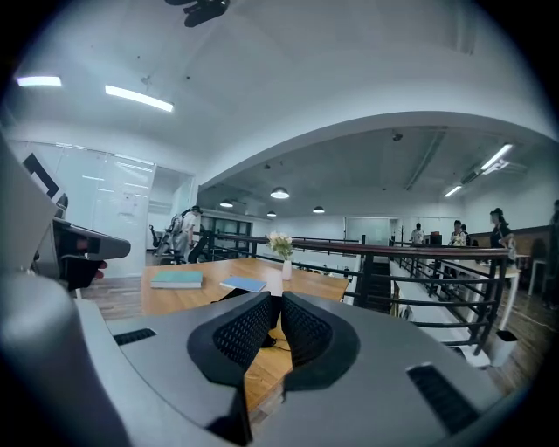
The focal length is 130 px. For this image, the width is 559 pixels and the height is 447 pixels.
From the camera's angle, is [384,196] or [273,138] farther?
[384,196]

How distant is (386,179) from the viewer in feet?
11.41

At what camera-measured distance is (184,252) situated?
6.710 feet

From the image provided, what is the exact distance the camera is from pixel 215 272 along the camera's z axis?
0.78 metres

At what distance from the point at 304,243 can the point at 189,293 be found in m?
0.99

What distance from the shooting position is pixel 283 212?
236.00 inches

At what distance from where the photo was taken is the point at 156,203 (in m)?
2.97

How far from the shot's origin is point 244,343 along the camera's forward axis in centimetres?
6.8

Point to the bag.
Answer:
[232, 294]

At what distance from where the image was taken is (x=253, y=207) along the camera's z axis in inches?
232.09

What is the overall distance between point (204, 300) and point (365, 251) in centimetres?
104.4

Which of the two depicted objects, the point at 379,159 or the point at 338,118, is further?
the point at 379,159

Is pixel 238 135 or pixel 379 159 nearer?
pixel 238 135

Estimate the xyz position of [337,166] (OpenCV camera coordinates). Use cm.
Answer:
(177.4, -177.4, 343.2)

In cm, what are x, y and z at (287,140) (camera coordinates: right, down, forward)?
(12.9, -99.4, 135.5)

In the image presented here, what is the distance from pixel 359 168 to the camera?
10.864ft

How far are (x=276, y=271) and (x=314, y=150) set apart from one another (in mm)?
3188

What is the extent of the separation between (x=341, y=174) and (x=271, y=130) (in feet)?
10.20
